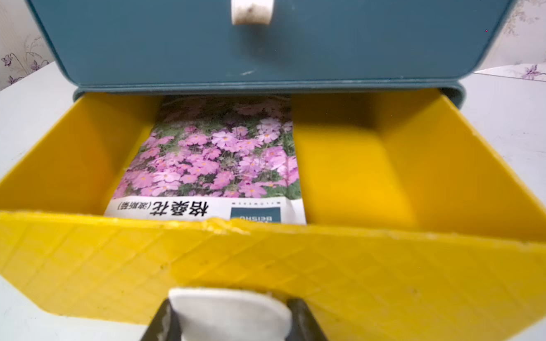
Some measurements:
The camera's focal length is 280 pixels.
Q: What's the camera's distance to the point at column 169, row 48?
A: 11.3 centimetres
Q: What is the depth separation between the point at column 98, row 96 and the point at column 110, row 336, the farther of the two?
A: 4.4 centimetres
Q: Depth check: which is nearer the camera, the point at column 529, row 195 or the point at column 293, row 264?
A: the point at column 293, row 264
